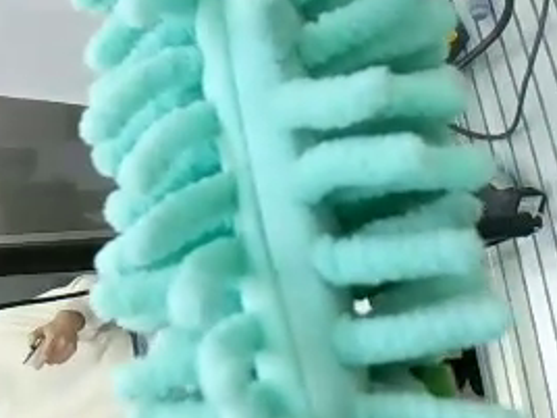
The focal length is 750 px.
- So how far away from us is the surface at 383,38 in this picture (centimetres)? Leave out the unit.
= 11.4
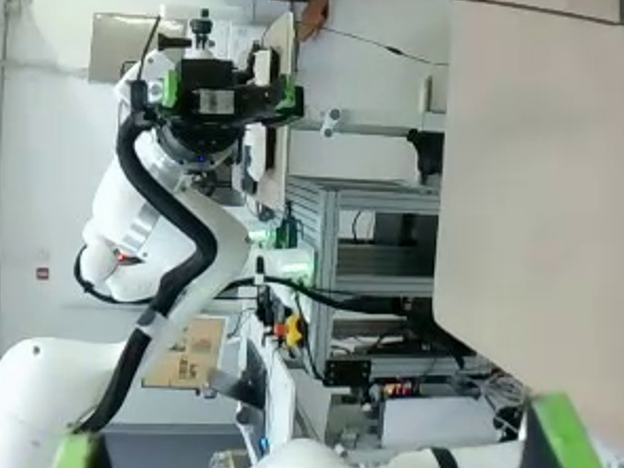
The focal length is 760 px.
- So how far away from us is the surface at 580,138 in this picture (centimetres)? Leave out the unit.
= 71.5
